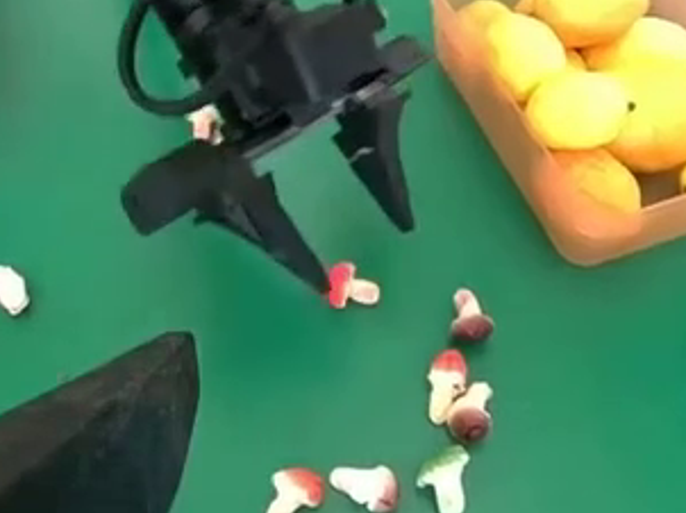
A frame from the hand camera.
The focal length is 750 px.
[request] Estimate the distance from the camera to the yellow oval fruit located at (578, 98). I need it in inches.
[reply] It's roughly 18.2 inches from the lens.
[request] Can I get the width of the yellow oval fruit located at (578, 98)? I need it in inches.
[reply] About 2.4 inches across.
